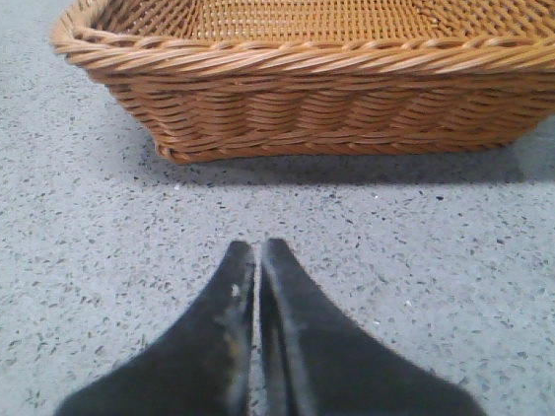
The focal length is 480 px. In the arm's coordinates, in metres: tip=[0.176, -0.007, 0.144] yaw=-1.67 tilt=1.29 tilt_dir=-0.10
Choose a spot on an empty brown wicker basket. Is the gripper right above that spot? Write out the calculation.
Empty brown wicker basket: pixel (333, 91)
Spot straight below the gripper: (249, 387)
Error right in the picture ≈ 0.030 m
Error up in the picture ≈ 0.092 m
Picture right, in the arm's axes = (cos(yaw), sin(yaw)) = (cos(-1.67), sin(-1.67)) = (-0.099, -0.995)
Picture up, in the arm's axes = (-sin(yaw), cos(yaw)) = (0.995, -0.099)
Move = error right × picture right + error up × picture up = 0.030 × (-0.099, -0.995) + 0.092 × (0.995, -0.099) = (0.089, -0.039) m
Goal = tip + move = (0.176, -0.007) + (0.089, -0.039) = (0.265, -0.046) m
Length of the move = √(0.089² + (-0.039)²) = 0.097 m
Lined up (within 0.02 m)? 0.097 ≥ 0.02, so no
